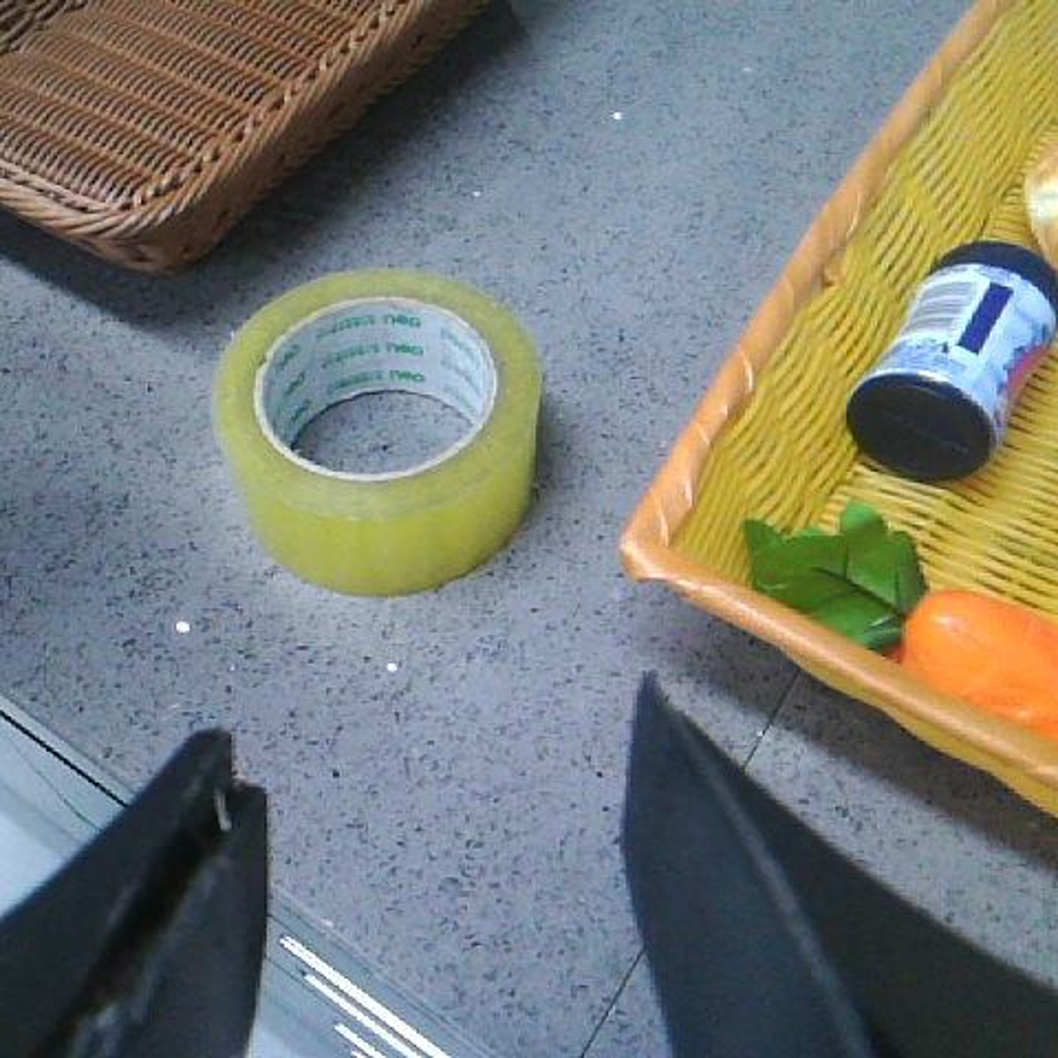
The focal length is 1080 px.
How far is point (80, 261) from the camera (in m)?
0.475
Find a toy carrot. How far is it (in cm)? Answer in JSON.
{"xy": [1019, 662], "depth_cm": 29.4}
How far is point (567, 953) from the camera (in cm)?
30.3
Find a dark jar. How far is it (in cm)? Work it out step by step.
Pixel: (953, 366)
Opposite edges: (893, 470), (1033, 250)
Span in pixels = √((1033 - 893)² + (470 - 250)²) = 261 px
True span ≈ 8.8 cm
Distance from the camera = focal length · true span / span in pixels = 1080 · 8.8 / 261 = 36.4 cm
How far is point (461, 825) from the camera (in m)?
0.325
